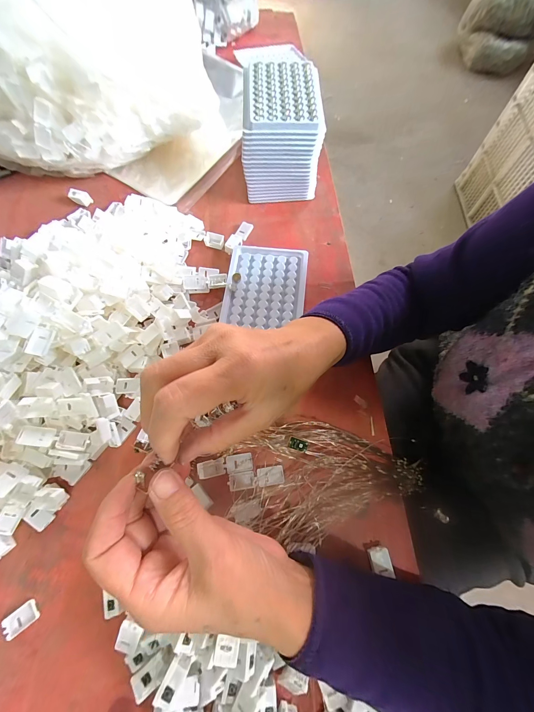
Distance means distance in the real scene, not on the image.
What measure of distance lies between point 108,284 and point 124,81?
1.886 feet

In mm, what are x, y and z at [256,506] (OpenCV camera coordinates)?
(-10, 145, 264)

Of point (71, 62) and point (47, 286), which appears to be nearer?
point (47, 286)

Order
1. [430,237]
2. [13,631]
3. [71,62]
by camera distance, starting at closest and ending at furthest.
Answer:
[13,631], [71,62], [430,237]

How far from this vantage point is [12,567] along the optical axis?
25.9cm

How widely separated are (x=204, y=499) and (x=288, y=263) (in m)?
0.288

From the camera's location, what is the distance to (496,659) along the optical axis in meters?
0.188

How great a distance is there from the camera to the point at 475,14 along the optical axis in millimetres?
1322

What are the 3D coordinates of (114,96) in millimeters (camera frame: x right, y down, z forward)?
(-196, -334, 354)

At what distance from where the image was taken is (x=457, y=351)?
28.1 cm

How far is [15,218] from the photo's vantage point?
408mm

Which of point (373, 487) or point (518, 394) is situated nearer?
point (518, 394)

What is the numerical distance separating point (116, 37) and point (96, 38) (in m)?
0.049

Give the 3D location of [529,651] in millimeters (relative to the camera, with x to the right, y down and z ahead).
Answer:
(180, 204, 189)

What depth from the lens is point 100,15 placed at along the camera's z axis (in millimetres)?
504

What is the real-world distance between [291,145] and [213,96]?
279 mm

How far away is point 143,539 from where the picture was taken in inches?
6.54

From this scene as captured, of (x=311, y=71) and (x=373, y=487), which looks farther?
(x=311, y=71)

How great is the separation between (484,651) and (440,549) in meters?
0.156

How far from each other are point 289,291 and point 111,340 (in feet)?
0.677

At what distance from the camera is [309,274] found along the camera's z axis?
0.368 m

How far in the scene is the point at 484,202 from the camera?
3.279 feet

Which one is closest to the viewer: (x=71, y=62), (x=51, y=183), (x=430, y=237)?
(x=71, y=62)
